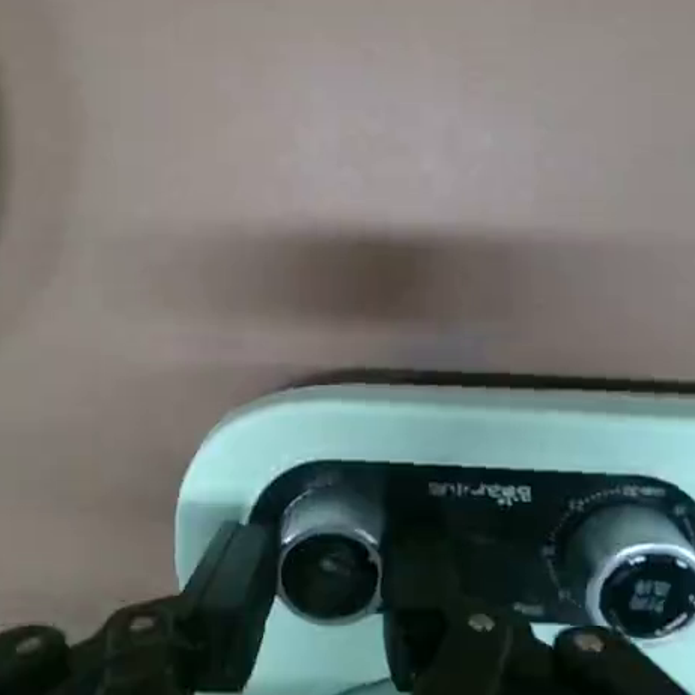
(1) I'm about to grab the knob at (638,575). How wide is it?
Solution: 3.1 centimeters
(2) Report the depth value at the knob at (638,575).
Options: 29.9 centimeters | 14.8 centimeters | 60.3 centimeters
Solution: 14.8 centimeters
